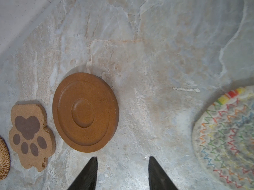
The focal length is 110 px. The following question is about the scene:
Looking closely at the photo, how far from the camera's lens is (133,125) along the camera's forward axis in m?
0.142

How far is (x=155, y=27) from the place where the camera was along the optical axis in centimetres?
13.3

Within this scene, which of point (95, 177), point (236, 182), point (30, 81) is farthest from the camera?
point (30, 81)

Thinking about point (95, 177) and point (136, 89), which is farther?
point (136, 89)

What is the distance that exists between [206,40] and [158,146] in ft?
0.404

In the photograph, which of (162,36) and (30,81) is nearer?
(162,36)

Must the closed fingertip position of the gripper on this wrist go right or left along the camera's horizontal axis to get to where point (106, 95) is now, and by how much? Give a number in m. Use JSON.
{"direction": "left", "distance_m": 0.020}

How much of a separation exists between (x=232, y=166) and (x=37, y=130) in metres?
0.277

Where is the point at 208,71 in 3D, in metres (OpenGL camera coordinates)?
(0.086, 0.022, -0.121)

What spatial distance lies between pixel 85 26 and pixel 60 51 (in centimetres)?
5.5

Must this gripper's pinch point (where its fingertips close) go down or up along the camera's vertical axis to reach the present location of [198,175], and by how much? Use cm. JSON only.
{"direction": "down", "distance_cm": 3.2}

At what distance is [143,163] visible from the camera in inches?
5.47

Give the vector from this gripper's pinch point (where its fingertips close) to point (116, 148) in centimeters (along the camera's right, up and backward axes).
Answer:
(-0.9, -1.6, -5.8)

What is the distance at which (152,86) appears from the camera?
0.135m

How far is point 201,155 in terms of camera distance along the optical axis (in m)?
0.121

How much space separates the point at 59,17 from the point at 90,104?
0.135 m

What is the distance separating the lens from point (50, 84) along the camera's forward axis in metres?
0.175

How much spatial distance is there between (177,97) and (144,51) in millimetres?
66

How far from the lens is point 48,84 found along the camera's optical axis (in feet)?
0.577

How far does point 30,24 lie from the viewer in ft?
0.650

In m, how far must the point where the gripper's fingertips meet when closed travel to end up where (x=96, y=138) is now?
0.068

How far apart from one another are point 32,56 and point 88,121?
15.2 cm

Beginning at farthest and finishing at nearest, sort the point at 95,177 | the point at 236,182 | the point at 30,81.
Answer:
the point at 30,81
the point at 236,182
the point at 95,177

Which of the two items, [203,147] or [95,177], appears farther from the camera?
[203,147]

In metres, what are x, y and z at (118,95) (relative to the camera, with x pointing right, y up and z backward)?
(-0.012, -0.002, -0.146)

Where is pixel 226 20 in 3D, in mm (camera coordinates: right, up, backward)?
(97, 68, -117)

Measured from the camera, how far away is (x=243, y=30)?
11.5cm
